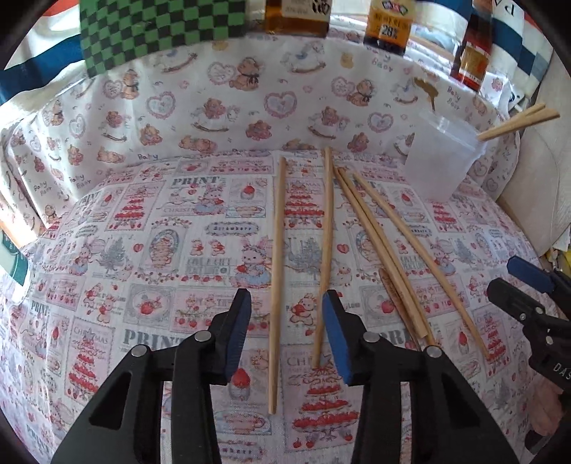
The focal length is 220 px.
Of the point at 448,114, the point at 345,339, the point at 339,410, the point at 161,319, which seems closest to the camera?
the point at 345,339

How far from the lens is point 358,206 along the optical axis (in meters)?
0.199

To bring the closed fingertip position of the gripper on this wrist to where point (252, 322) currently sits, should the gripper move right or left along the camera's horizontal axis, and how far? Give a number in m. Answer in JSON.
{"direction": "left", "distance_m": 0.020}

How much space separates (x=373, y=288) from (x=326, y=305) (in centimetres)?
6.5

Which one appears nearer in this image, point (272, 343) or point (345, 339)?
point (345, 339)

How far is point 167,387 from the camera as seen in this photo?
98 millimetres

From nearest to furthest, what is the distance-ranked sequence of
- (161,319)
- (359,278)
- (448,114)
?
1. (161,319)
2. (359,278)
3. (448,114)

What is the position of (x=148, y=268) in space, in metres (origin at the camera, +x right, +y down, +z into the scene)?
(-0.108, 0.024, 0.151)

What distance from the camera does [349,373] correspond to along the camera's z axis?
63 mm

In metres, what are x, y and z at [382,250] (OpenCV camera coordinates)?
(0.081, 0.010, 0.169)

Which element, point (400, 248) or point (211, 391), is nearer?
point (211, 391)

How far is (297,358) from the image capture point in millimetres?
121

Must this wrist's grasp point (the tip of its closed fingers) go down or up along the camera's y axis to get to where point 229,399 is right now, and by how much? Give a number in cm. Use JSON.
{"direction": "down", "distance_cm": 6.1}

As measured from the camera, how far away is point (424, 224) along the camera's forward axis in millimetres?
201

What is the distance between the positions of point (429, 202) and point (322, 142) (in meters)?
0.154

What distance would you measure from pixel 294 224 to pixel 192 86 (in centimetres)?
17.9

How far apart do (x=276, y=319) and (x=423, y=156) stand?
235 mm

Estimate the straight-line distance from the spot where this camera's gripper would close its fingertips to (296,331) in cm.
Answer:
2.6

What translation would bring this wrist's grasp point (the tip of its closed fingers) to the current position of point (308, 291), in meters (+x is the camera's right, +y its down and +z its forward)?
(0.017, 0.002, 0.020)

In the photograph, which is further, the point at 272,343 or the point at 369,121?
the point at 369,121

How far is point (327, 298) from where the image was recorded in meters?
0.107

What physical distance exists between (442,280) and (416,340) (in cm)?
6.4

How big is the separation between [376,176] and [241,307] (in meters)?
0.224

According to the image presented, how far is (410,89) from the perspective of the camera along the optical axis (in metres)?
0.192

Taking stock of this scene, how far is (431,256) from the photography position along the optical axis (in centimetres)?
17.5

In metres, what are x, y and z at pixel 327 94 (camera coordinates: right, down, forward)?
(0.049, -0.161, 0.205)

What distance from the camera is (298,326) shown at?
0.134m
